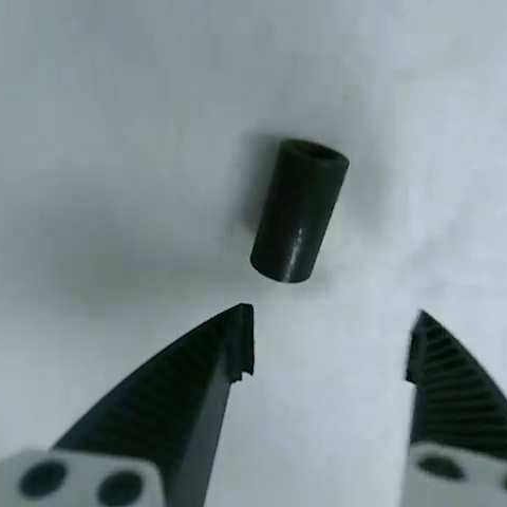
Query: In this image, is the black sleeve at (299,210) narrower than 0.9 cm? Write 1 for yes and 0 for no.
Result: 0
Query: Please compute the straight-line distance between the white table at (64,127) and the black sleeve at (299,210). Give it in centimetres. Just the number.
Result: 7.4
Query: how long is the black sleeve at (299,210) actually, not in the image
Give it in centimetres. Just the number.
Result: 4.2
